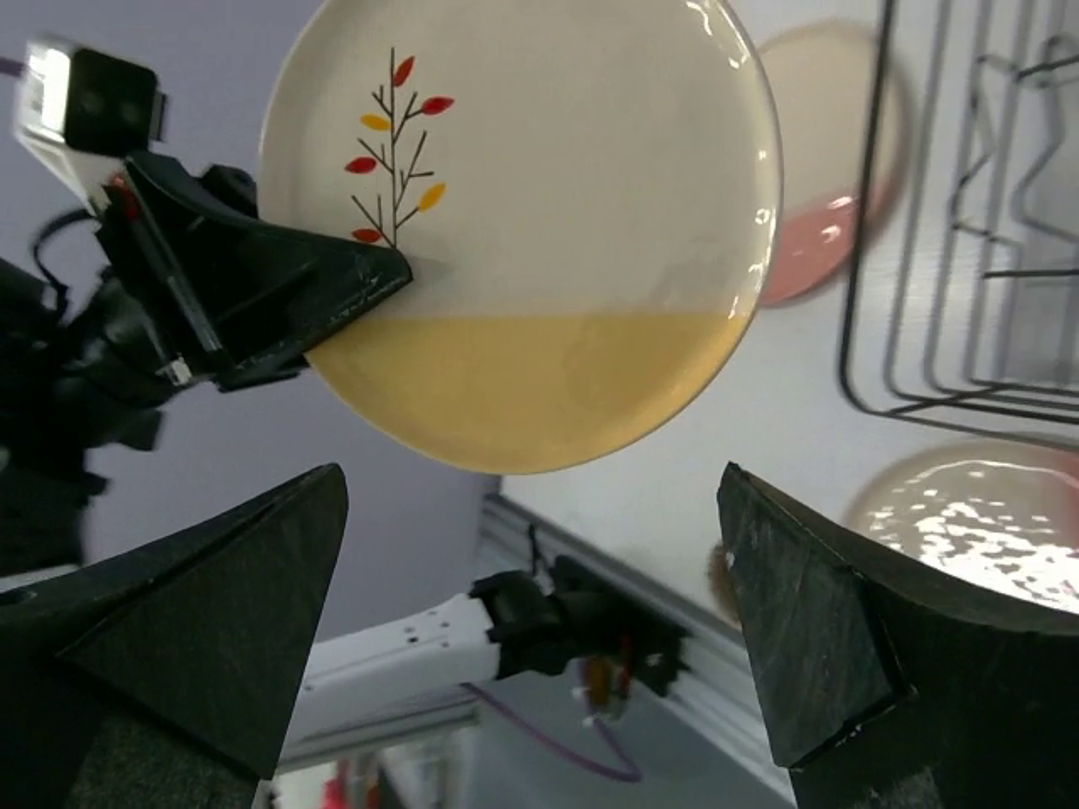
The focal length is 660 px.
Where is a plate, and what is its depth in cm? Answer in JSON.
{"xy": [563, 159], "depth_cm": 23.9}
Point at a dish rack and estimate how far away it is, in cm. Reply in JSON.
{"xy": [961, 307], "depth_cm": 39.9}
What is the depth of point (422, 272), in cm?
25.9
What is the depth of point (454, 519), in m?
0.903
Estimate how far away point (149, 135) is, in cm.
28.3
